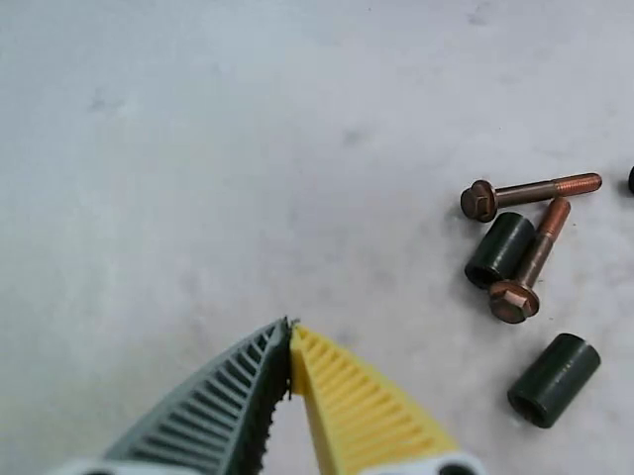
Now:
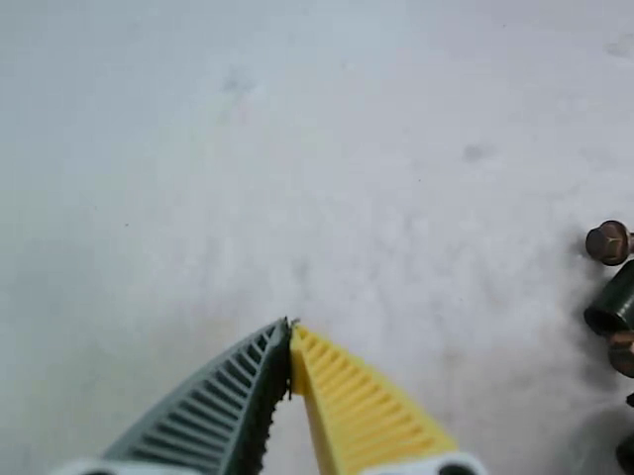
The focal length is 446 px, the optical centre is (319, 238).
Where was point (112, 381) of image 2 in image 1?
[14, 442]
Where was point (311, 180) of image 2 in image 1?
[200, 198]
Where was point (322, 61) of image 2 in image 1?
[199, 78]
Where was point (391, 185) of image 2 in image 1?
[279, 189]
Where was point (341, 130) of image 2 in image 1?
[224, 143]
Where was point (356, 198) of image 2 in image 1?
[246, 208]
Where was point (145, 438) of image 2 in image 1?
on the gripper
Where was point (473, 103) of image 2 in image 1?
[349, 97]
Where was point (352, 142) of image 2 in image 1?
[237, 154]
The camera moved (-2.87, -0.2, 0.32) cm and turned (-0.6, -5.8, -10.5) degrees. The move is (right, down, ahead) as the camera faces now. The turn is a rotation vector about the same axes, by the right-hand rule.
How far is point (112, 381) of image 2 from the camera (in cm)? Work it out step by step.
In image 1: (14, 442)
Lens distortion: small
Corrected for the turn = (14, 442) rotated by (0.6, 5.8, 10.5) degrees = (48, 373)
Shift in x = 48 − 112 = -64 px
Pixels from centre = 48 − 319 = -271 px
Depth = (focal length × move right − pixels from centre × move ahead) / shift = (446 × (-2.87) − (-271) × 0.32) / (-64) = (-1280.02 − (-86.72)) / (-64) = -1193.3 / (-64) = 18.6 cm
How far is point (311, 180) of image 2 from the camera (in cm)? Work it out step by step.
In image 1: (200, 198)
Lens distortion: small
Corrected for the turn = (200, 198) rotated by (0.6, 5.8, 10.5) degrees = (256, 178)
Shift in x = 256 − 311 = -55 px
Pixels from centre = 256 − 319 = -63 px
Depth = (focal length × move right − pixels from centre × move ahead) / shift = (446 × (-2.87) − (-63) × 0.32) / (-55) = (-1280.02 − (-20.16)) / (-55) = -1259.86 / (-55) = 22.9 cm
